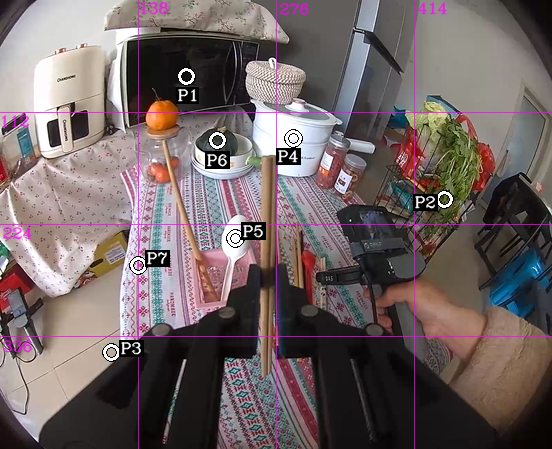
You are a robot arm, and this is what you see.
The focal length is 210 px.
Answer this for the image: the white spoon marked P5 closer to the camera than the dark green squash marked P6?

Yes

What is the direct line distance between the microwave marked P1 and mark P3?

About 82.0 centimeters apart.

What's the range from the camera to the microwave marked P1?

It's 47.2 centimeters away.

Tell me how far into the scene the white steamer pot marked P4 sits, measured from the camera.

Approximately 48.8 centimeters.

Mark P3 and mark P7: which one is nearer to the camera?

Mark P7.

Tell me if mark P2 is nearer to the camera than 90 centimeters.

Yes

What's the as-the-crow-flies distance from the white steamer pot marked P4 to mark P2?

I get 39.0 centimeters.

